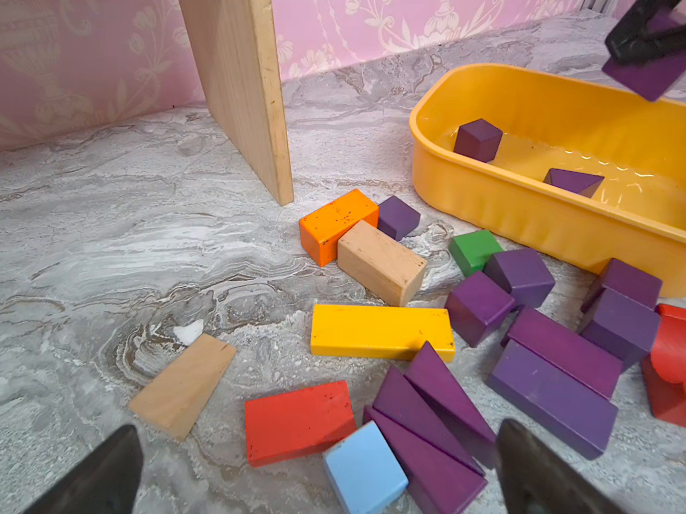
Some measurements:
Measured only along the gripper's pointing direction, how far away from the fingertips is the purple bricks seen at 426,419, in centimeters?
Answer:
6.2 cm
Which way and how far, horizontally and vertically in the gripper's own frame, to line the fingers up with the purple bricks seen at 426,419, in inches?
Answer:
Right by 2.2 in, down by 2.9 in
